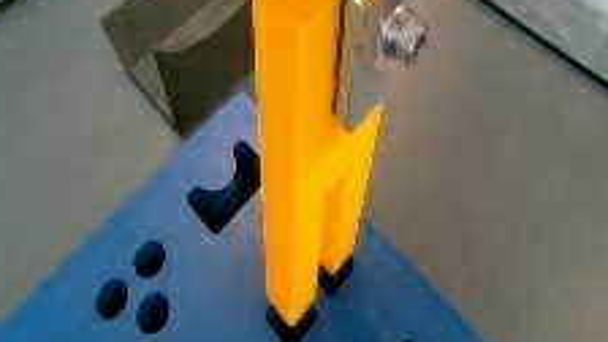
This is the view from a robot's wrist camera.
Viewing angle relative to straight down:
33 deg
